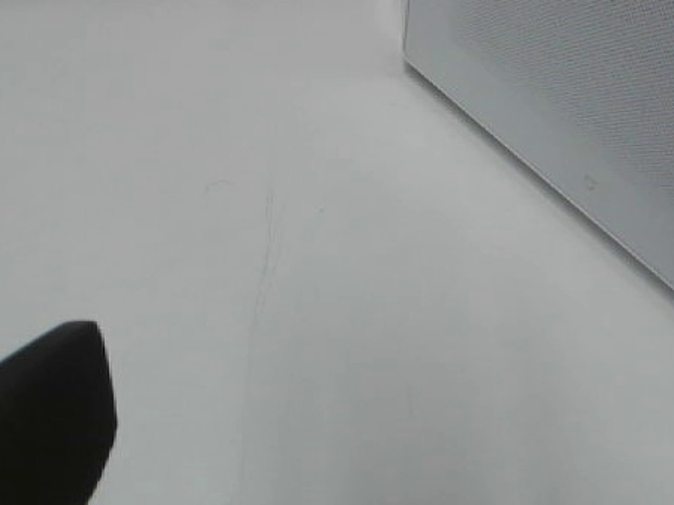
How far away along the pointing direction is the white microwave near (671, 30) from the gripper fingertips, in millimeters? 258
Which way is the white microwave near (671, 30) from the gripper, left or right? right
